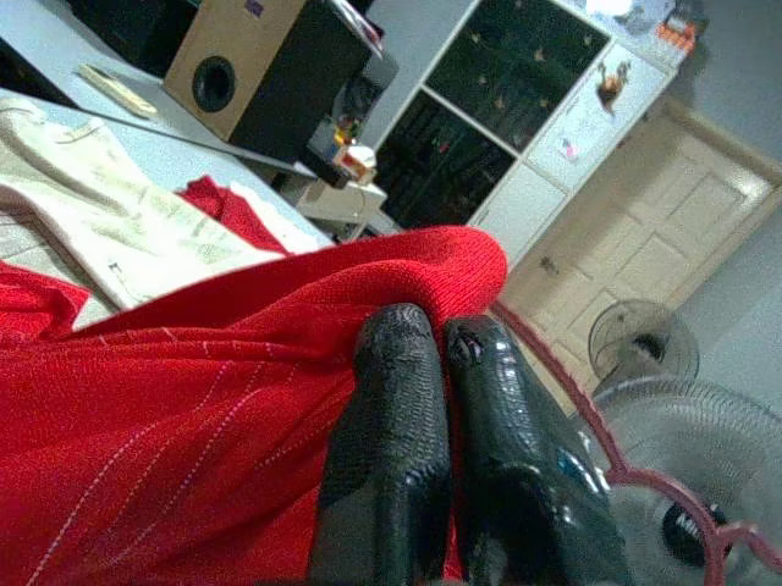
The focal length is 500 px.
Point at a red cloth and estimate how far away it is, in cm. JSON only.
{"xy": [218, 202], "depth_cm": 63.1}
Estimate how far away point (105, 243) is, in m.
0.369
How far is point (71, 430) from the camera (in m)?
0.100
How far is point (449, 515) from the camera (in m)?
0.062
